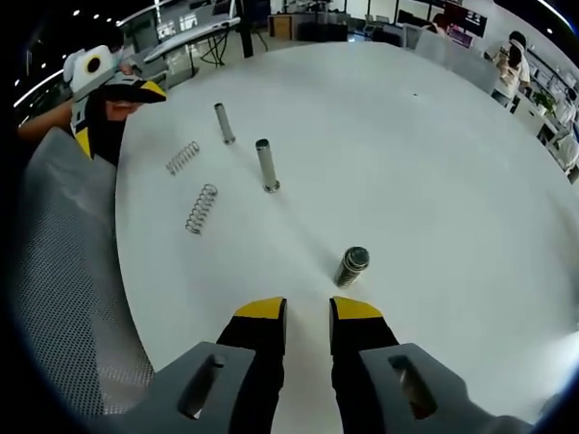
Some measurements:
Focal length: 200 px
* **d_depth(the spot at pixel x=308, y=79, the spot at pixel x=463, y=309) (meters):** 0.236
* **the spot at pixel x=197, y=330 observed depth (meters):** 0.138
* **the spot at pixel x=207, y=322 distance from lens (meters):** 0.142
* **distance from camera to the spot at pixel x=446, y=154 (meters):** 0.221
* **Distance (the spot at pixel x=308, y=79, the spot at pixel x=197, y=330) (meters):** 0.457
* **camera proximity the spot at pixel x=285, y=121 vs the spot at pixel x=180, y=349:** spot at pixel x=180, y=349
